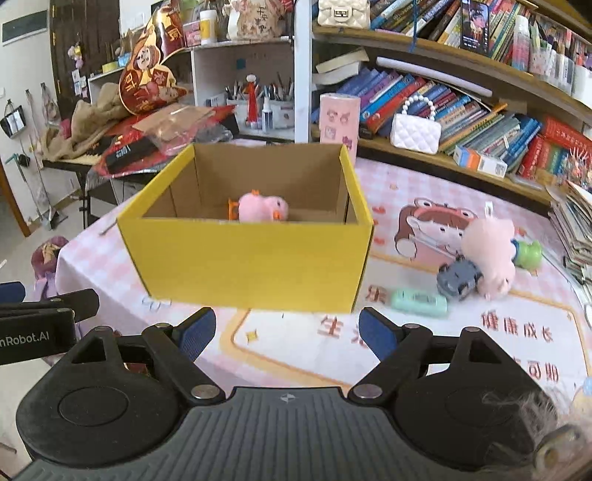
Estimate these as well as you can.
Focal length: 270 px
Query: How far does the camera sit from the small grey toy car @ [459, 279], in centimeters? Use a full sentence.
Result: From the lens, the small grey toy car @ [459, 279] is about 27.2cm away.
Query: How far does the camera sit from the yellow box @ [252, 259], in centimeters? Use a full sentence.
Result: From the lens, the yellow box @ [252, 259] is about 24.8cm away.
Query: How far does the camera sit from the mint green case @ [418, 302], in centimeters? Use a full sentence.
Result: From the lens, the mint green case @ [418, 302] is about 27.7cm away.
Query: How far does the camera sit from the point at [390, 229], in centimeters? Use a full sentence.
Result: From the lens, the point at [390, 229] is about 41.3cm away.
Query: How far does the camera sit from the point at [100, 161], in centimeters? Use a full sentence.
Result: From the lens, the point at [100, 161] is about 65.4cm away.
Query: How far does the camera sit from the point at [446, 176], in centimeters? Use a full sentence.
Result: From the lens, the point at [446, 176] is about 59.4cm away.
